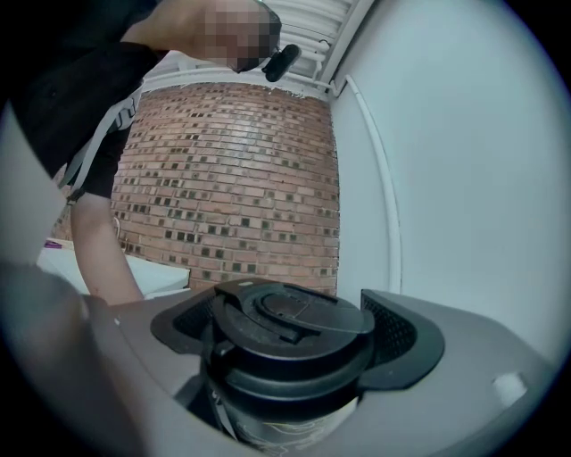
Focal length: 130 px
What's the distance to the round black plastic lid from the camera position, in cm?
About 7.5 centimeters.

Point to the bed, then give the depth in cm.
Not visible.

